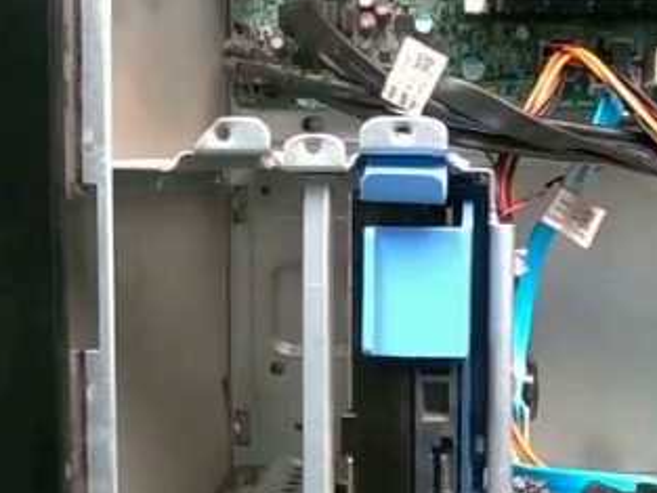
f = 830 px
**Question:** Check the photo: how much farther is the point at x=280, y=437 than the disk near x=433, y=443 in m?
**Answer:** 0.161 metres

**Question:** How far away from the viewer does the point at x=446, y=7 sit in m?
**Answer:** 0.293 metres

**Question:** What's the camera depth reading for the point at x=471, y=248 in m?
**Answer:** 0.164 metres

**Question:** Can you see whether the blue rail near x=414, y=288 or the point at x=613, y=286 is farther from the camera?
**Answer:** The point at x=613, y=286

